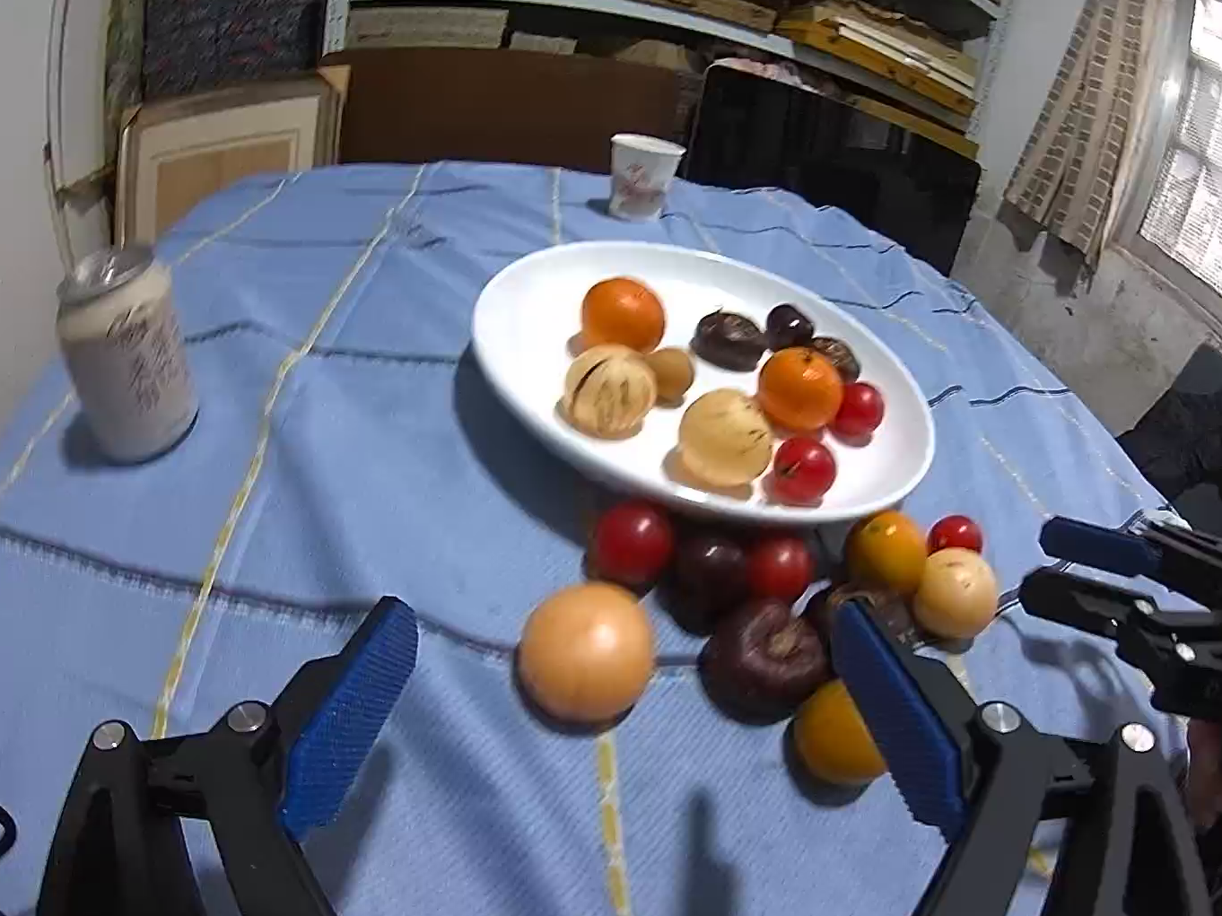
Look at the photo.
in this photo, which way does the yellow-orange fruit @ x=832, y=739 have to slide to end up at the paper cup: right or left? left
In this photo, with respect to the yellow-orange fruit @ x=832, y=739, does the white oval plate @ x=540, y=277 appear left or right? left
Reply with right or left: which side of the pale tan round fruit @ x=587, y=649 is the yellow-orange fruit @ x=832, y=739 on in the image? right
